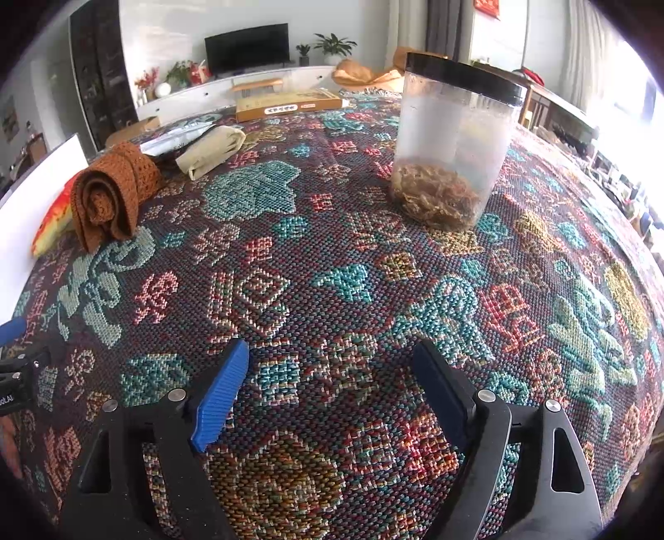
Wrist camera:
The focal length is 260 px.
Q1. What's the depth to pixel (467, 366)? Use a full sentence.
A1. Along the camera's viewing axis, pixel (467, 366) is 11.0 centimetres out.

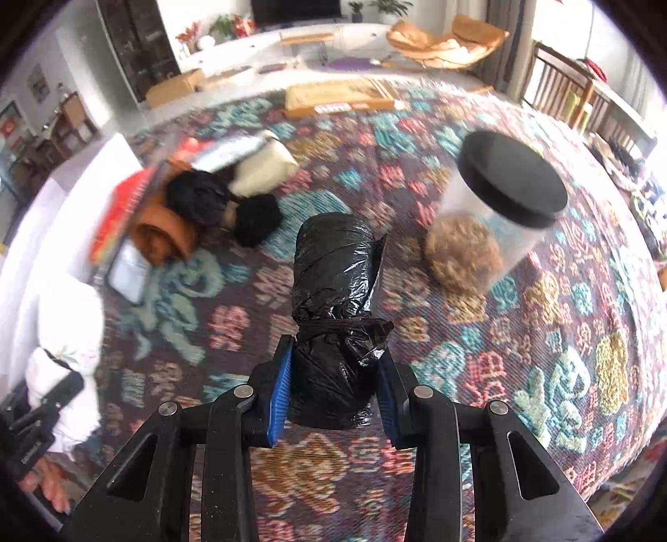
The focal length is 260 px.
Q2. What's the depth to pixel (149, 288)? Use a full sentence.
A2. Along the camera's viewing axis, pixel (149, 288) is 23.4 centimetres out.

